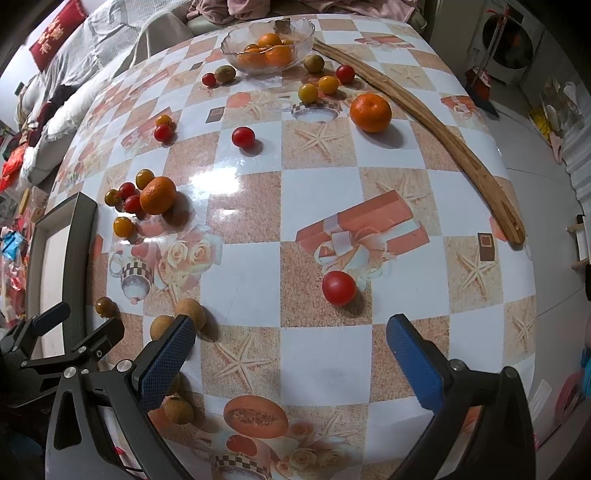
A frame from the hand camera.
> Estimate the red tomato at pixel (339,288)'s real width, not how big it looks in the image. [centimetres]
2.2
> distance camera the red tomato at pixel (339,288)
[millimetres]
140
